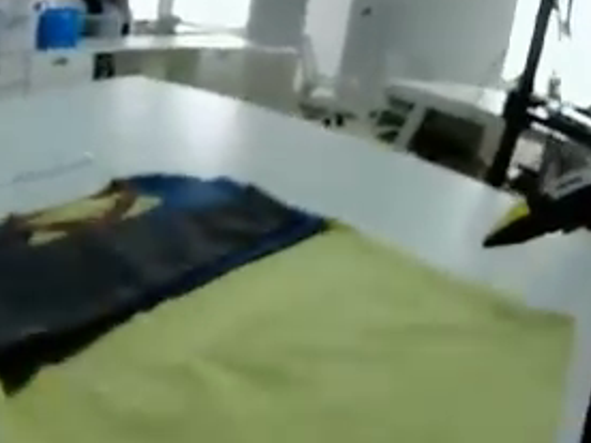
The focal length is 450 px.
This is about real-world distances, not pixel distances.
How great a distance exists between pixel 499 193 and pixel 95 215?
56.0cm

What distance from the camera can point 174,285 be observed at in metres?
0.298

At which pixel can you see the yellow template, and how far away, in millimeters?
[307,441], 201 millimeters

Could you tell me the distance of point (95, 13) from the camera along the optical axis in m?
3.420

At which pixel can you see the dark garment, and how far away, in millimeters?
[105, 257], 317 millimeters

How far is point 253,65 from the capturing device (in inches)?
130.74

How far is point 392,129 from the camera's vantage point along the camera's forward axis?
262.9 centimetres

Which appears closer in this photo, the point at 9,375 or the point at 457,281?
the point at 9,375

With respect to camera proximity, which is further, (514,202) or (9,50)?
(9,50)

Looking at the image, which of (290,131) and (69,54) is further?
(69,54)

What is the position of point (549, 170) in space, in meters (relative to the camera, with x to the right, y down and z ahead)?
(1.159, -0.268, 1.861)

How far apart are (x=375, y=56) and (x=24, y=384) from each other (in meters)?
5.238

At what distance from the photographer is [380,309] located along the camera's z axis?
316 millimetres

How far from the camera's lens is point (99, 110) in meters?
0.787

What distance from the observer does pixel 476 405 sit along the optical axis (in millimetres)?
236

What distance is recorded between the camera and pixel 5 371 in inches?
7.83

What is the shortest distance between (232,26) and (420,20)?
2171 mm

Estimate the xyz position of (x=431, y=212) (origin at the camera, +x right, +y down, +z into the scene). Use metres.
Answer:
(0.158, -0.012, 0.516)

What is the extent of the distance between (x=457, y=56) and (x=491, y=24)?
1.738 ft
